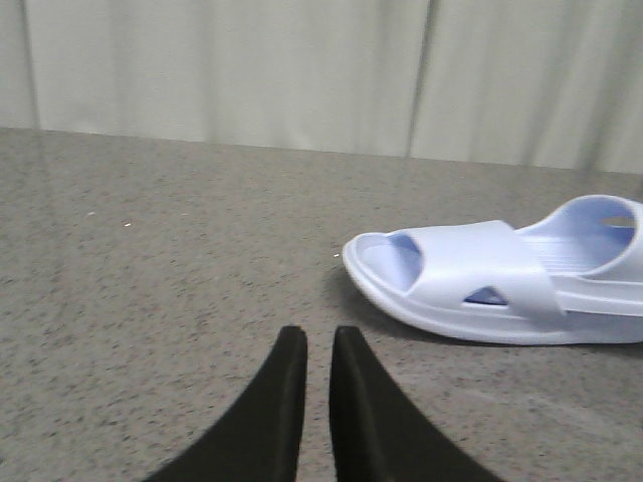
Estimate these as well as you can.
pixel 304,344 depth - 10.2 centimetres.
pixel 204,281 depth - 34.8 centimetres.
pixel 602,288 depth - 30.9 centimetres.
